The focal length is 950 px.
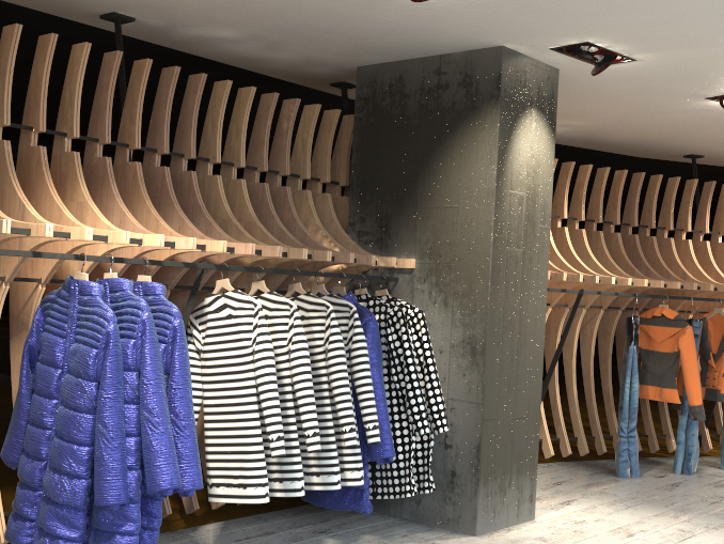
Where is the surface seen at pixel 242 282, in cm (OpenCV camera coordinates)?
(-69, 6, 556)

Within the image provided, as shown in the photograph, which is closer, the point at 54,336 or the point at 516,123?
the point at 54,336

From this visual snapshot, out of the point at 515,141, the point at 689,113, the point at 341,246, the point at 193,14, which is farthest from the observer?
the point at 689,113

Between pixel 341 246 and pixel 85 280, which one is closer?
pixel 85 280

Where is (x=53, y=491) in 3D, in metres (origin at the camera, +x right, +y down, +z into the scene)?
(-1.29, 0.92, 4.00)

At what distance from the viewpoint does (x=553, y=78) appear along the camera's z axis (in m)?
5.77

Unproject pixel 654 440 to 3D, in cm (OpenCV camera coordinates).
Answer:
(254, 147, 813)

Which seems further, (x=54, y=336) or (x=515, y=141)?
(x=515, y=141)

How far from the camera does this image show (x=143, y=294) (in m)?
4.33

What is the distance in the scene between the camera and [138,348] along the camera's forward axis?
403cm

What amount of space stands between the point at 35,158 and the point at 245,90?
1.41 m

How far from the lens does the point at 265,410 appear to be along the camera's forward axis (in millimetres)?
4418

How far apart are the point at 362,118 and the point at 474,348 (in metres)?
1.69

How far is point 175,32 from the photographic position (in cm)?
553

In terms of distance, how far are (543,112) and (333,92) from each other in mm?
1835

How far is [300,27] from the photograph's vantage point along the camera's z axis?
525 cm

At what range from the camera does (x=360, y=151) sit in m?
6.03

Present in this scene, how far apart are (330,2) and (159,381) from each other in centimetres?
207

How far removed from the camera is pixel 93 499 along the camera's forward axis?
4130 millimetres

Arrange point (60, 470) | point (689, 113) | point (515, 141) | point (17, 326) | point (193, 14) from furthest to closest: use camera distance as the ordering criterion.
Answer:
point (689, 113) → point (515, 141) → point (193, 14) → point (17, 326) → point (60, 470)

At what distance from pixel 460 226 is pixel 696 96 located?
2096 mm

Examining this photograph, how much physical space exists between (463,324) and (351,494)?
1.15m

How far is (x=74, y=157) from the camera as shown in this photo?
4792 mm
